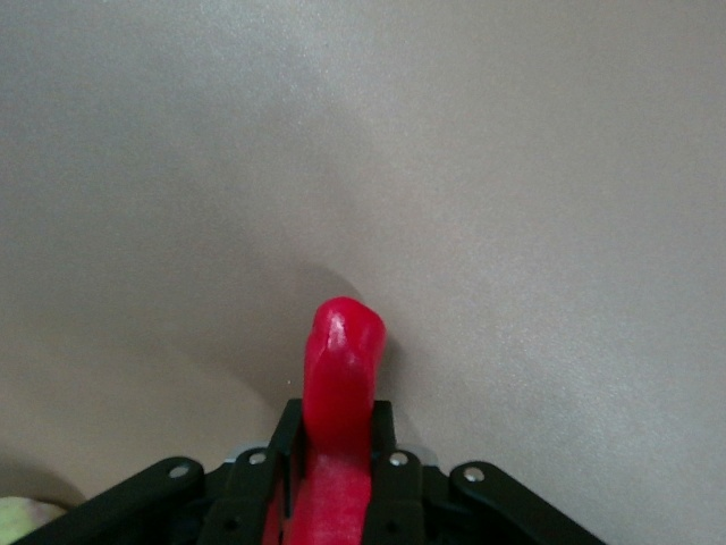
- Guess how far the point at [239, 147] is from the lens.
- 16.4 centimeters
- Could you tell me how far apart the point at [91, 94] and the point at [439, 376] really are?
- 17.0 centimeters
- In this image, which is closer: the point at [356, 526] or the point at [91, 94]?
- the point at [356, 526]
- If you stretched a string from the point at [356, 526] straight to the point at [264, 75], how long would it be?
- 15.9 centimeters
